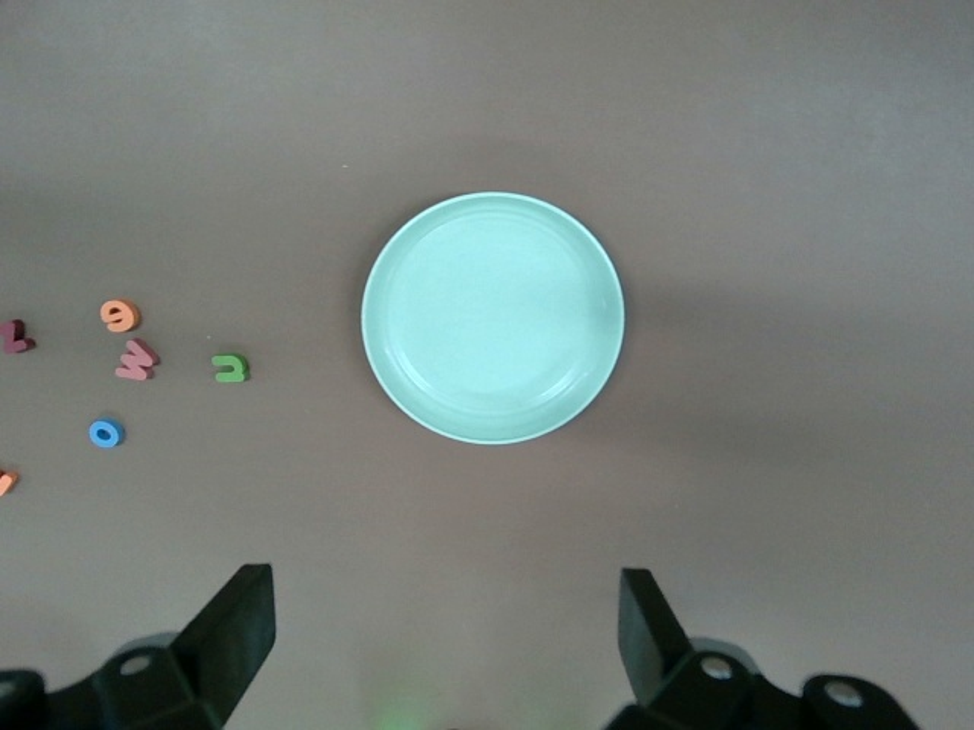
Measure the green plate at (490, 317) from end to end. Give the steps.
True size ≈ 20.0 cm
Edges: (361, 318), (624, 318)
Apparent size = 624 - 361 = 263 px
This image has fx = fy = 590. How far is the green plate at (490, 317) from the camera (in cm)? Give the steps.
Distance = focal length * true size / apparent size = 590 * 20.0 / 263 = 44.9 cm
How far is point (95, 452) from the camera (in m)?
0.514
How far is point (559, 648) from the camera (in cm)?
58.7
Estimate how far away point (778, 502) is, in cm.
52.8
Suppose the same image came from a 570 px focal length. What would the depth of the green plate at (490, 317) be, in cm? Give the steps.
Distance = focal length * true size / apparent size = 570 * 20.0 / 263 = 43.3 cm
